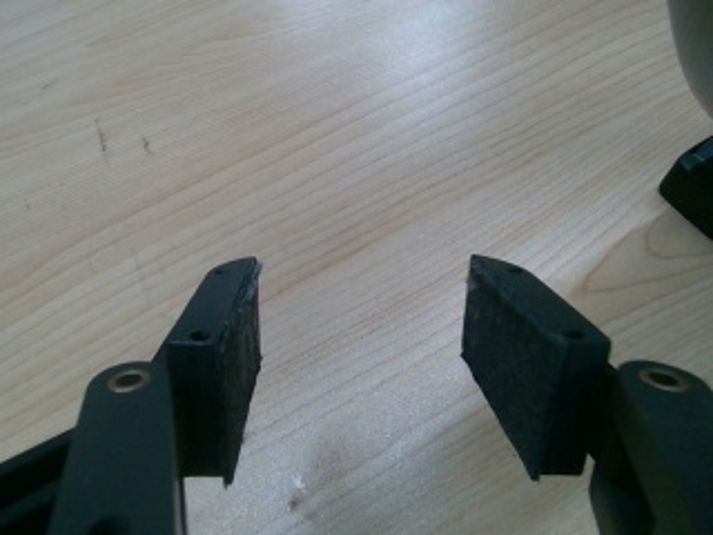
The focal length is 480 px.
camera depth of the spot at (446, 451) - 14.3 cm.
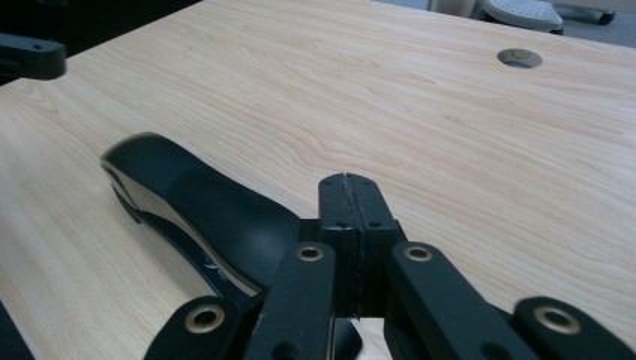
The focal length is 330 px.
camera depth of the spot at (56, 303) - 22.1 cm.
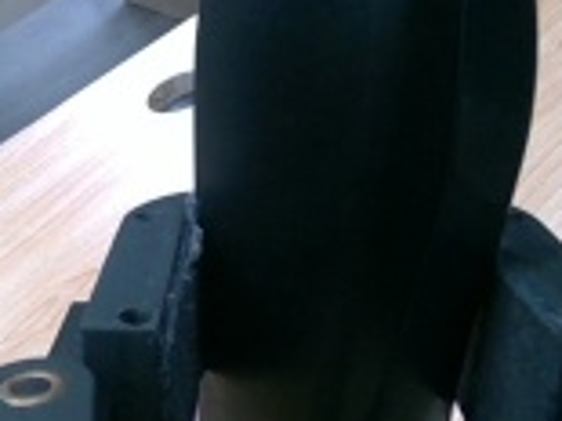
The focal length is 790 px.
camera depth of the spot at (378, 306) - 8.0 cm.
